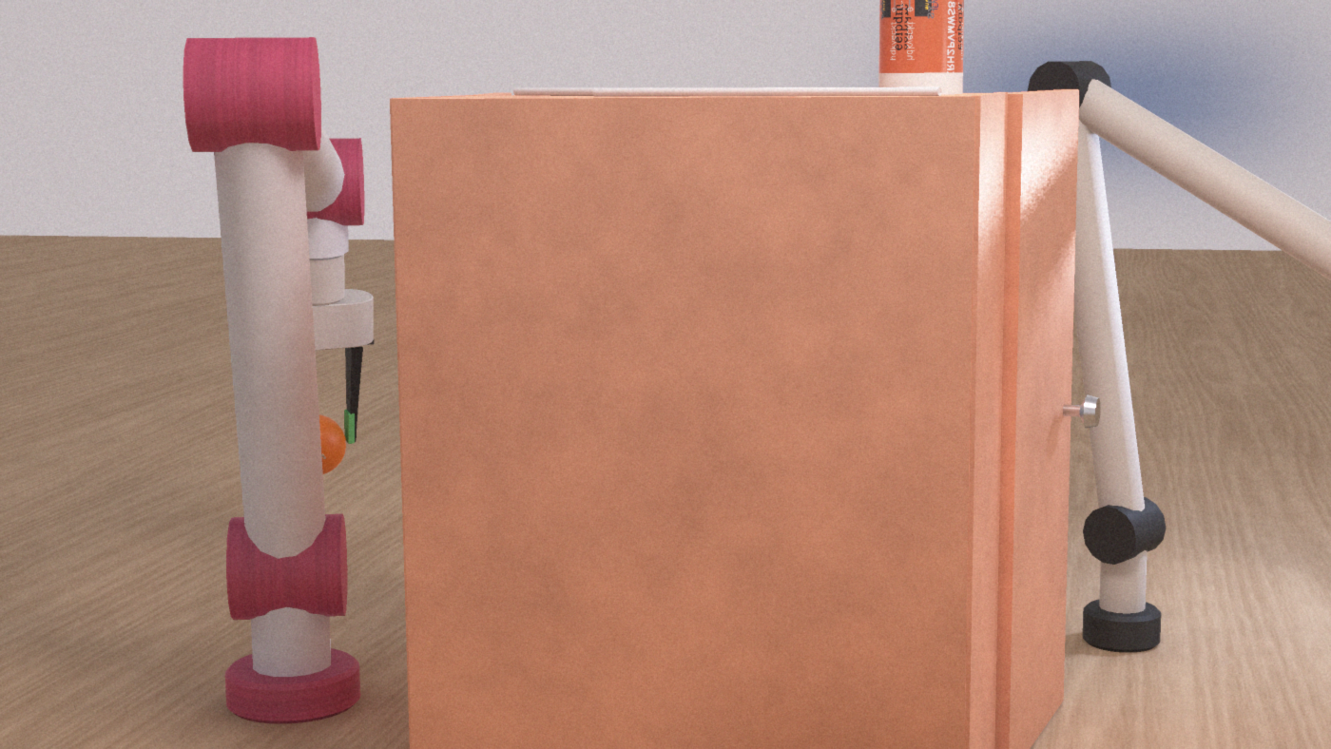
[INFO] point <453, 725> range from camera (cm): 140
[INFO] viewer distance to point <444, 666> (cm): 139
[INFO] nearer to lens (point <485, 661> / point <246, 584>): point <485, 661>
